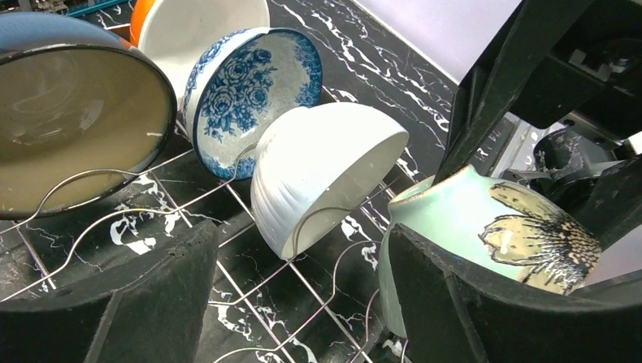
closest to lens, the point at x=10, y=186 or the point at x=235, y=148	the point at x=10, y=186
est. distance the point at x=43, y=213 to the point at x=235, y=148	14.1 cm
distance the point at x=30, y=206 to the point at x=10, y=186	1.6 cm
